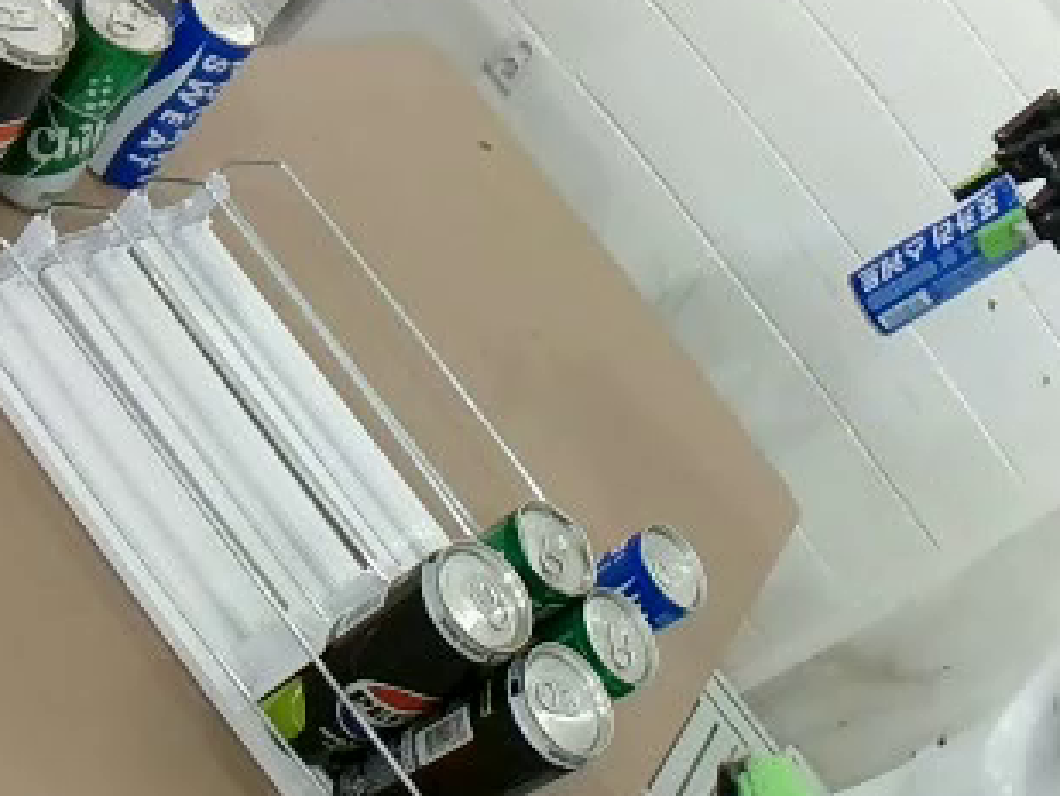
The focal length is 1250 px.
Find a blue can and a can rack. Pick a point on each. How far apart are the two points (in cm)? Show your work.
Blue can: at (653, 567), depth ≈ 63.4 cm
Can rack: at (210, 451), depth ≈ 66.2 cm
Offset across the image ≈ 24.1 cm
Depth offset = 66.2 - 63.4 = 2.8 cm
Total distance = sqrt(offset across the image^2 + depth offset^2) = sqrt(24.1^2 + 2.8^2) = 24.3 cm
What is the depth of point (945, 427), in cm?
197.5
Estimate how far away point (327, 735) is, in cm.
55.7
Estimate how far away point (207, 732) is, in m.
0.573
